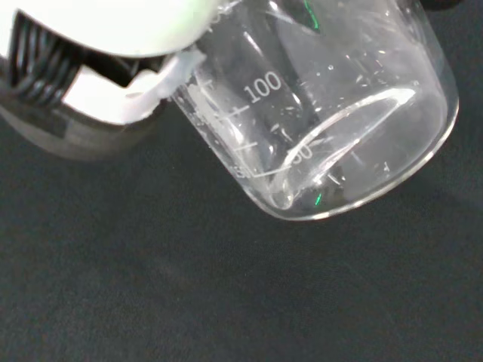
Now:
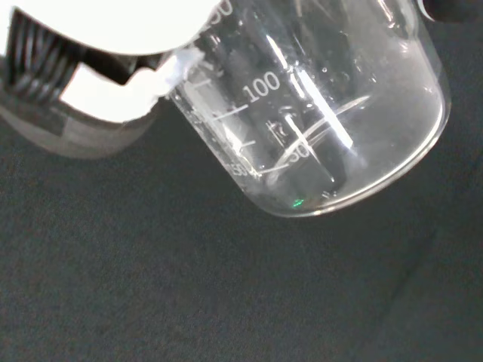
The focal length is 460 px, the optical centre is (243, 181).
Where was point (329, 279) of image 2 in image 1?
[428, 350]
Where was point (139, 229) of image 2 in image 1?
[184, 286]
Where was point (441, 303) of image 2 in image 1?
out of view
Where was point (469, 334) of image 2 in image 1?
out of view
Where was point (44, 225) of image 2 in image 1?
[86, 283]
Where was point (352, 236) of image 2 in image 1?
[450, 291]
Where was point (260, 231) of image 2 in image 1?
[326, 286]
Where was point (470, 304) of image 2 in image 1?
out of view
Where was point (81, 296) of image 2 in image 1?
out of view
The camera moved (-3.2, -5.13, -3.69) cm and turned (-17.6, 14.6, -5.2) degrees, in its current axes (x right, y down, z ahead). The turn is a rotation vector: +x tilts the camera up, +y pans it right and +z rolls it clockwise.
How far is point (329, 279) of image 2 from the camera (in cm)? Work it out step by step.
Match in image 1: (428, 350)
Lens distortion: small
Corrected for the turn = (428, 350) rotated by (17.6, -14.6, 5.2) degrees = (286, 205)
Parallax in y = 205 − 279 = -74 px
Pixels from centre = 205 − 181 = 24 px
Depth = (focal length × move down − pixels from centre × move ahead) / parallax = (460 × (-5.13) − 24 × (-3.69)) / (-74) = (-2359.8 − (-88.56)) / (-74) = -2271.24 / (-74) = 30.7 cm
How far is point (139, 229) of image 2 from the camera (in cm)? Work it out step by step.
Match in image 1: (184, 286)
Lens distortion: small
Corrected for the turn = (184, 286) rotated by (17.6, -14.6, 5.2) degrees = (56, 133)
Parallax in y = 133 − 229 = -96 px
Pixels from centre = 133 − 181 = -48 px
Depth = (focal length × move down − pixels from centre × move ahead) / parallax = (460 × (-5.13) − (-48) × (-3.69)) / (-96) = (-2359.8 − 177.12) / (-96) = -2536.92 / (-96) = 26.4 cm
